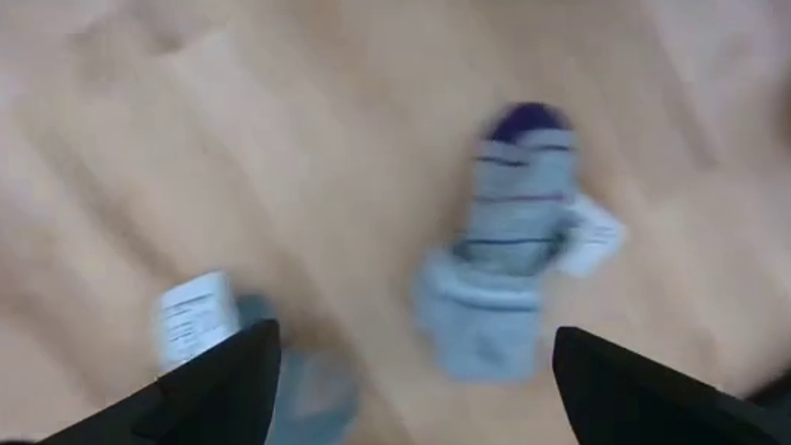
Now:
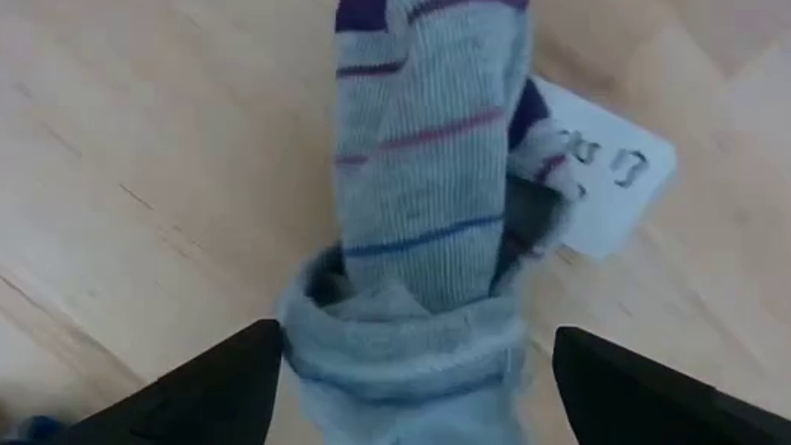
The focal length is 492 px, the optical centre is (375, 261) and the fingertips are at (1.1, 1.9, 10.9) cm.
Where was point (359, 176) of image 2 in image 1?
[491, 209]
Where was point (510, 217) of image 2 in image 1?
[552, 242]
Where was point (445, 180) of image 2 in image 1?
[530, 218]
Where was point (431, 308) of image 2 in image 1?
[508, 271]
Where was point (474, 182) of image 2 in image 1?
[543, 223]
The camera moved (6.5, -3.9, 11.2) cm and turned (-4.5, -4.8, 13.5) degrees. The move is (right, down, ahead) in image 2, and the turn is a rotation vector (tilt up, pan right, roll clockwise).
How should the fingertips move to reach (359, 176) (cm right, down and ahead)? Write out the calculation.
Match in image 1: (491, 209)
Lens distortion: small
With the camera's turn undone = (491, 209) rotated by (4.5, 4.8, -13.5) degrees = (516, 137)
Disparity in x = 516 - 359 = 157 px
Pixels from centre = 516 - 375 = 141 px
Depth = (focal length * move right - pixels from centre * move ahead) / disparity = (492 * 6.5 - 141 * 11.2) / 157 = (3198 - 1579.2) / 157 = 1618.8 / 157 = 10.3 cm
Right of the camera = (x - centre x) * depth / focal length = (359 - 375) * 10.3 / 492 = -0.3 cm
Down from the camera = (y - centre y) * depth / focal length = (176 - 261) * 10.3 / 492 = -1.8 cm
Offset = (right, down, depth) - fingertips = (-0.3, -1.8, 10.3) - (1.1, 1.9, 10.9) = (-1.4, -3.7, -0.6) cm
Between the fingers? no
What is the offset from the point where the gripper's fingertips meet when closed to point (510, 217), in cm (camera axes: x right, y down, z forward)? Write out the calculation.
Match in image 1: (552, 242)
Lens distortion: small
With the camera's turn undone = (552, 242) rotated by (4.5, 4.8, -13.5) degrees = (587, 154)
Disparity in x = 587 - 510 = 77 px
Pixels from centre = 587 - 375 = 212 px
Depth = (focal length * move right - pixels from centre * move ahead) / disparity = (492 * 6.5 - 212 * 11.2) / 77 = (3198 - 2374.4) / 77 = 823.6 / 77 = 10.7 cm
Right of the camera = (x - centre x) * depth / focal length = (510 - 375) * 10.7 / 492 = 2.9 cm
Down from the camera = (y - centre y) * depth / focal length = (217 - 261) * 10.7 / 492 = -1.0 cm
Offset = (right, down, depth) - fingertips = (2.9, -1.0, 10.7) - (1.1, 1.9, 10.9) = (1.8, -2.9, -0.2) cm
Between the fingers? no
